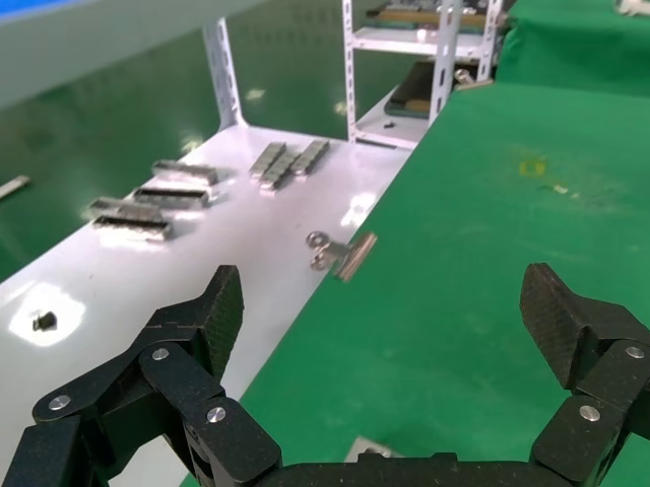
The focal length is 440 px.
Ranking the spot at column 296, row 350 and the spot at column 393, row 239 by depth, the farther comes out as the spot at column 393, row 239.
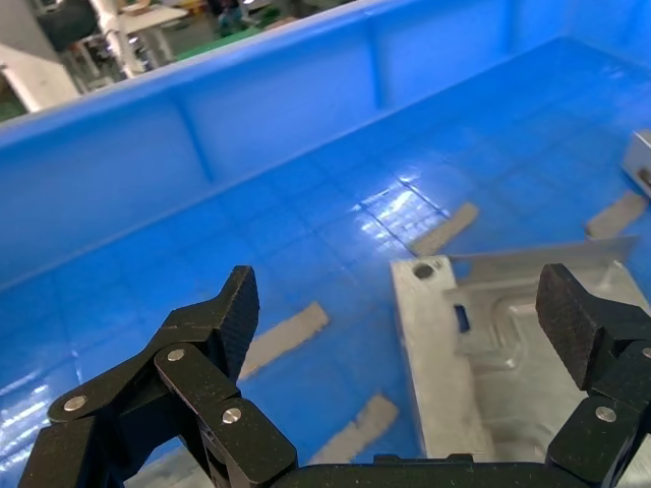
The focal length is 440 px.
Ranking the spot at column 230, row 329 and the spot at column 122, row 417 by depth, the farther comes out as the spot at column 230, row 329.
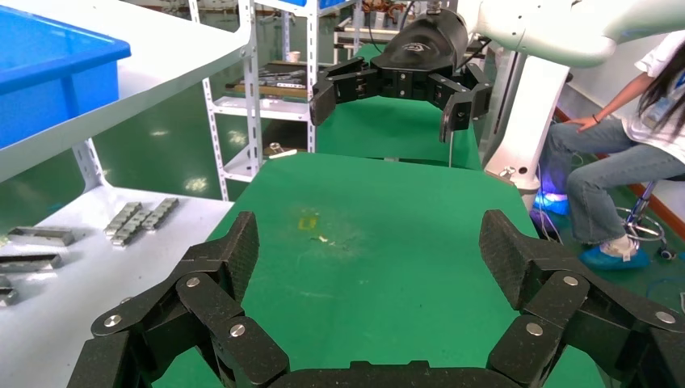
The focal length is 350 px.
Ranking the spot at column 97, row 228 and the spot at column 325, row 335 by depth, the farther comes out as the spot at column 97, row 228.
